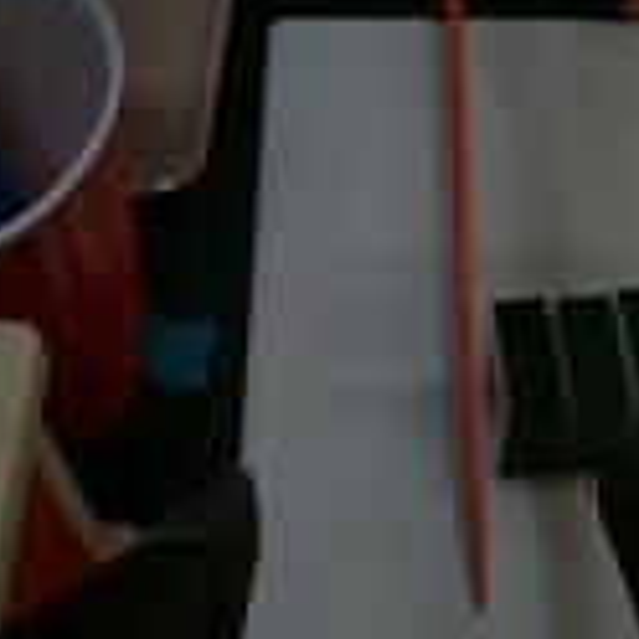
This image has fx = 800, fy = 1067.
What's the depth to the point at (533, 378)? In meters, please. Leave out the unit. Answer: 0.277
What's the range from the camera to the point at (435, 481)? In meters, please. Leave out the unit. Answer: 0.300
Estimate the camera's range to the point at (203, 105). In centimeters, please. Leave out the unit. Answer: 39.6
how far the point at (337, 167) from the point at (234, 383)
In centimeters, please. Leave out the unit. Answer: 9.5
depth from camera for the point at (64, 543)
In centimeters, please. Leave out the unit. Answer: 25.8
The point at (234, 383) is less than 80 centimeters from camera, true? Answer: yes
